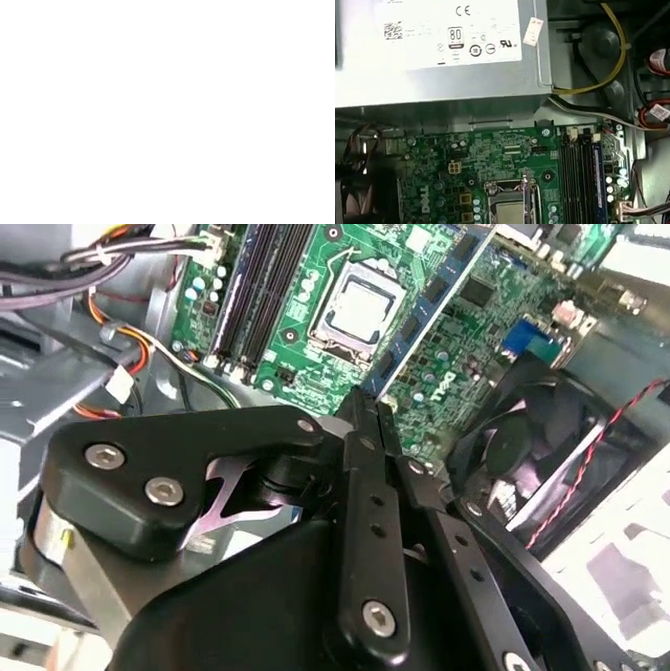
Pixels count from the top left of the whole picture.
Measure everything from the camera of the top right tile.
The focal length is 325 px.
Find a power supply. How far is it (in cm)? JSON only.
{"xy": [428, 36], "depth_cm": 17.8}
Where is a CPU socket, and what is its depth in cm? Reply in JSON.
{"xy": [512, 221], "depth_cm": 31.2}
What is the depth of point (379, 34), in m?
0.177
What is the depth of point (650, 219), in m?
0.327
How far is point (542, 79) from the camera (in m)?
0.179
